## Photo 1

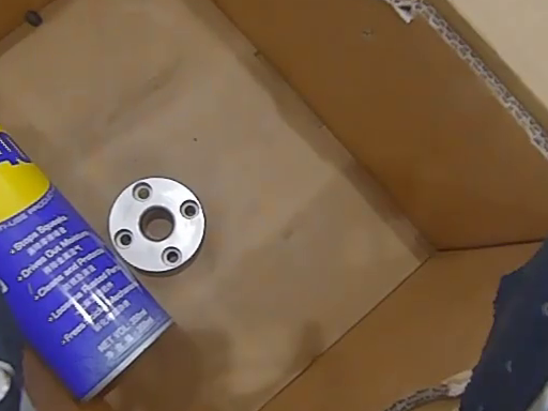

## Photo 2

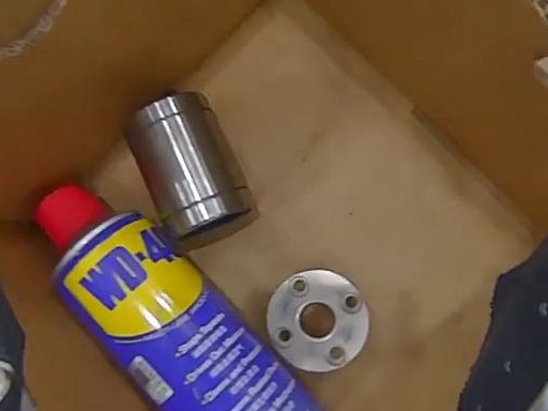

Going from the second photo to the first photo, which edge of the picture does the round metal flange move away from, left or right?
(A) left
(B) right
B
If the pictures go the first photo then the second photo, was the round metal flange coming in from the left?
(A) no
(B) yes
B
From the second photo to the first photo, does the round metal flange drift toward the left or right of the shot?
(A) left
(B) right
A
